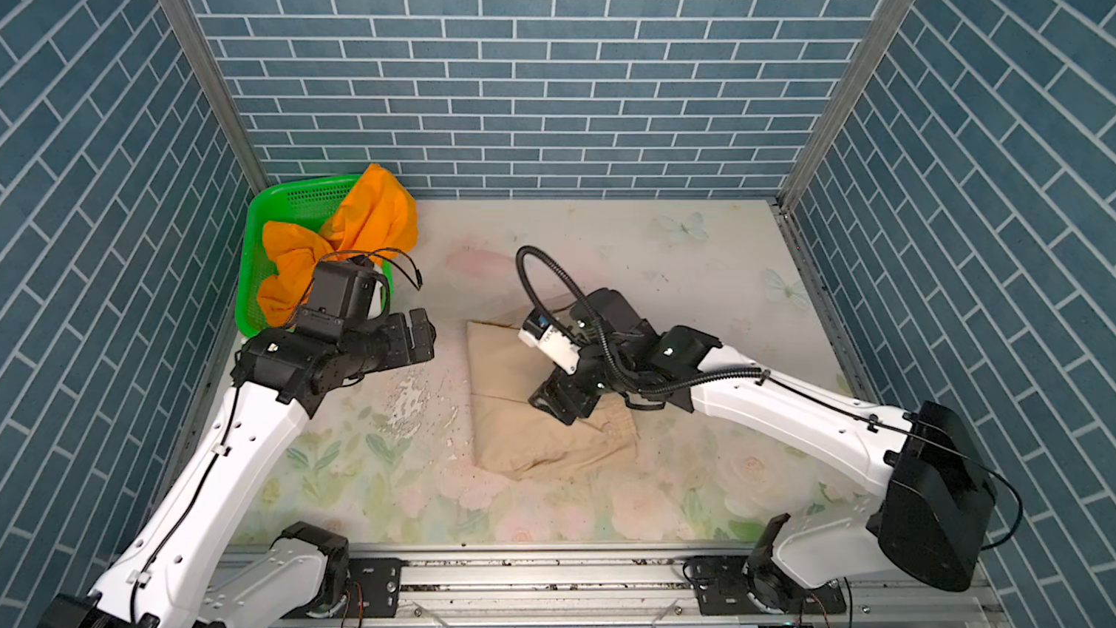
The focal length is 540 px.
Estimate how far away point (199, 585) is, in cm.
41.6
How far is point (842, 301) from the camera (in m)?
1.08
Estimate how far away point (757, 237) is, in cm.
120.6
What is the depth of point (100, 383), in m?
0.76
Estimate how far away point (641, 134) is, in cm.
115.0
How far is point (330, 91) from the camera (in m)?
1.07
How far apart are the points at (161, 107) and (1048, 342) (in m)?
1.32
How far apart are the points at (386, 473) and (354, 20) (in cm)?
76.8
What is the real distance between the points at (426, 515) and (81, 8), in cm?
86.0
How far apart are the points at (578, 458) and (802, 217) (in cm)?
78.8
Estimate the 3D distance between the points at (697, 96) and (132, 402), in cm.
111.9
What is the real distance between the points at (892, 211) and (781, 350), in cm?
30.7
